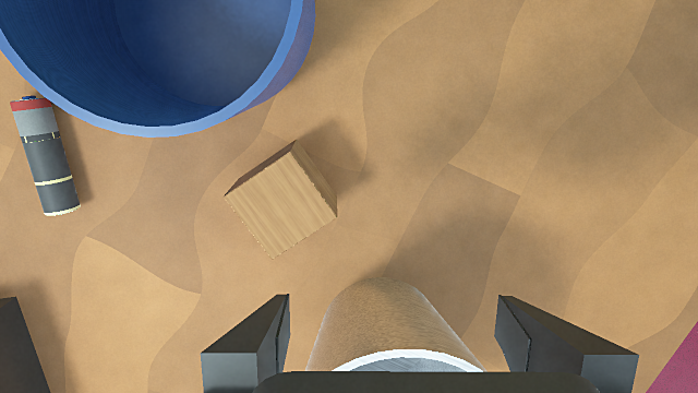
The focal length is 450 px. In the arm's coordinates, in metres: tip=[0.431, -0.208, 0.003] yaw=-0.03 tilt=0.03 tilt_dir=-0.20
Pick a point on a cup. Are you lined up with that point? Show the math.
Cup: at (387, 332)
Where the gripper would land: (369, 219)
Offset right in the image ≈ 0.002 m
Offset up in the image ≈ -0.020 m
Image right, in the arm's axes = (cos(yaw), sin(yaw)) = (cos(-0.03), sin(-0.03)) = (1.000, -0.030)
Image up, in the arm's axes = (-sin(yaw), cos(yaw)) = (0.030, 1.000)
Move = offset right * image right + offset up * image up = 0.002 * (1.000, -0.030) + (-0.020) * (0.030, 1.000) = (0.001, -0.020) m
Target = tip + move = (0.431, -0.208) + (0.001, -0.020) = (0.432, -0.228) m
Length of the move = sqrt(0.001^2 + (-0.020)^2) = 0.02002 m
Lined up (within 0.02 m)? 0.02002 >= 0.02, so no
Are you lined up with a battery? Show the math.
Battery: at (46, 155)
Where the gripper would land: (369, 219)
Offset right in the image ≈ -0.139 m
Offset up in the image ≈ 0.033 m
Image right, in the arm's axes = (cos(yaw), sin(yaw)) = (cos(-0.03), sin(-0.03)) = (1.000, -0.030)
Image up, in the arm's axes = (-sin(yaw), cos(yaw)) = (0.030, 1.000)
Move = offset right * image right + offset up * image up = -0.139 * (1.000, -0.030) + 0.033 * (0.030, 1.000) = (-0.138, 0.037) m
Target = tip + move = (0.431, -0.208) + (-0.138, 0.037) = (0.293, -0.171) m
Length of the move = sqrt((-0.138)^2 + 0.037^2) = 0.143 m
Lined up (within 0.02 m)? 0.143 >= 0.02, so no
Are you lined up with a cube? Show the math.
Cube: at (283, 200)
Where the gripper would land: (369, 219)
Offset right in the image ≈ -0.038 m
Offset up in the image ≈ 0.019 m
Image right, in the arm's axes = (cos(yaw), sin(yaw)) = (cos(-0.03), sin(-0.03)) = (1.000, -0.030)
Image up, in the arm's axes = (-sin(yaw), cos(yaw)) = (0.030, 1.000)
Move = offset right * image right + offset up * image up = -0.038 * (1.000, -0.030) + 0.019 * (0.030, 1.000) = (-0.037, 0.020) m
Target = tip + move = (0.431, -0.208) + (-0.037, 0.020) = (0.394, -0.188) m
Length of the move = sqrt((-0.037)^2 + 0.020^2) = 0.042 m
Lined up (within 0.02 m)? 0.042 >= 0.02, so no
